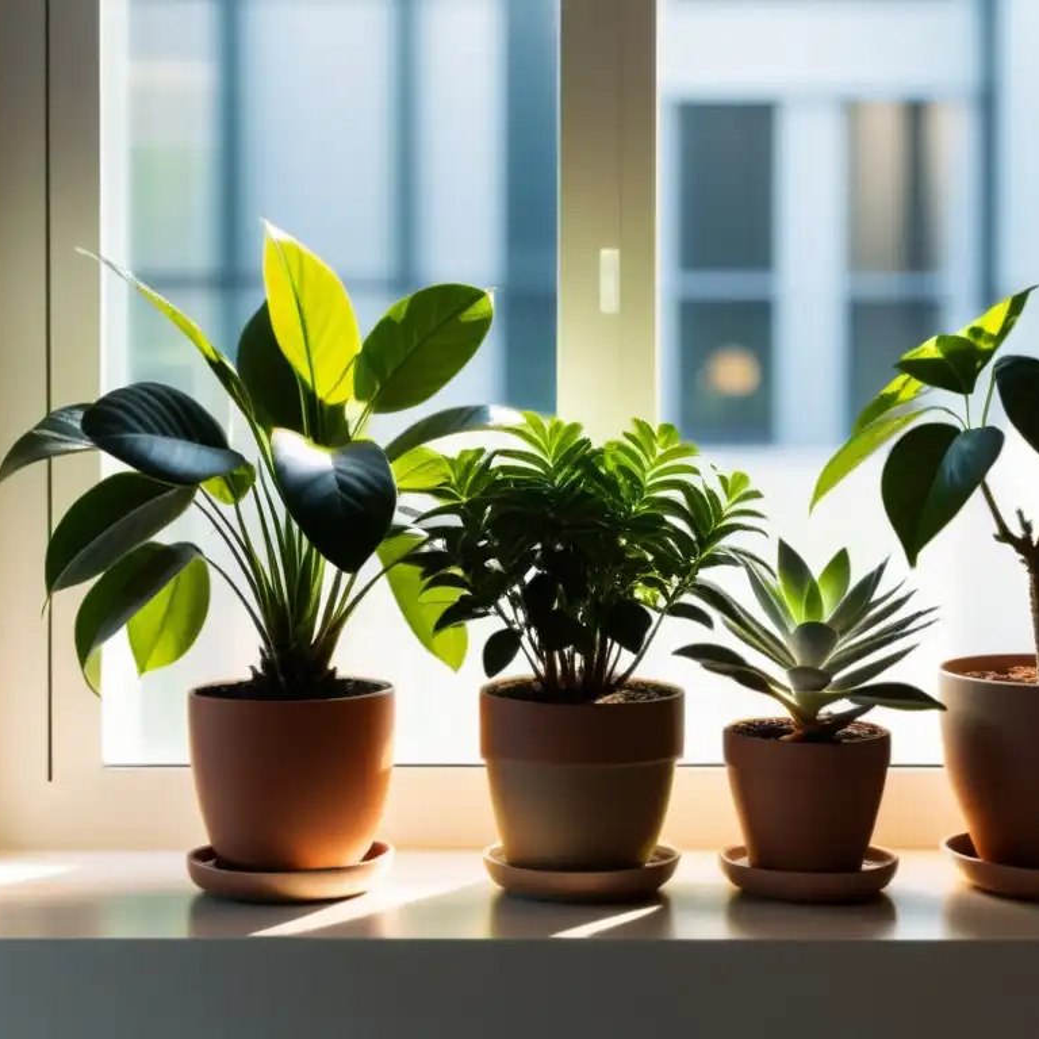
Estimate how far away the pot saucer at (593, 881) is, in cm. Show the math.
Endpoints: (486, 870), (676, 870)
Actual size ≈ 18.7 cm
Apparent size = 676 − 486 = 190 px
Focal length ≈ 1480 px
Distance = focal length × actual size / apparent size = 1480 × 18.7 / 190 = 145.7 cm
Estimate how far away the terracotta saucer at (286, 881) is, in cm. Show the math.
Endpoints: (186, 868), (390, 862)
Actual size ≈ 20.1 cm
Apparent size = √((390 − 186)² + (868 − 862)²) = 204 px
Distance = focal length × actual size / apparent size = 1480 × 20.1 / 204 = 145.8 cm
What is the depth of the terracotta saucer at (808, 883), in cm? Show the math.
Endpoints: (721, 870), (896, 871)
Actual size ≈ 17.3 cm
Apparent size = √((896 − 721)² + (871 − 870)²) = 175 px
Distance = focal length × actual size / apparent size = 1480 × 17.3 / 175 = 146.3 cm
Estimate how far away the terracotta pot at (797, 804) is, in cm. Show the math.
Endpoints: (723, 755), (890, 755)
Actual size ≈ 16.5 cm
Apparent size = 890 − 723 = 167 px
Distance = focal length × actual size / apparent size = 1480 × 16.5 / 167 = 146.2 cm
